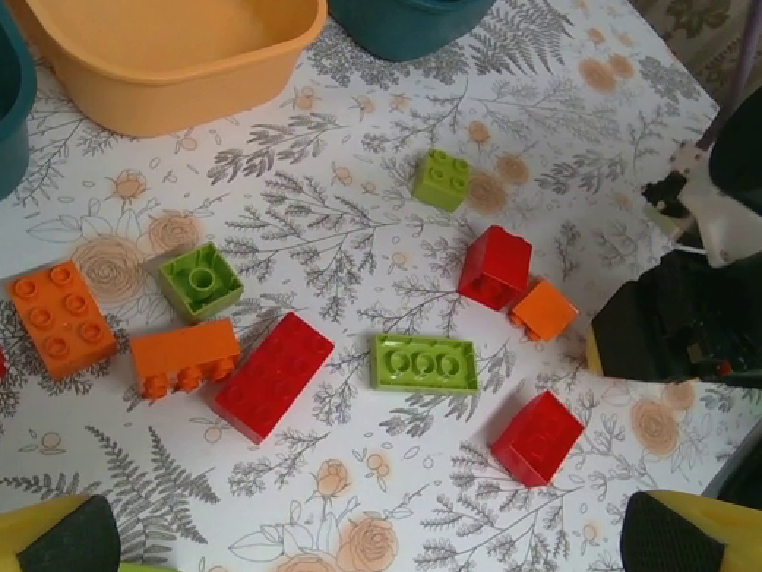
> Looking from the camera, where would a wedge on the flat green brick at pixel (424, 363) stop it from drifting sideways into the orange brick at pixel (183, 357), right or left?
left
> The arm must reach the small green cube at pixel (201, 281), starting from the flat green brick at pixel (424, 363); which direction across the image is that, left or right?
left
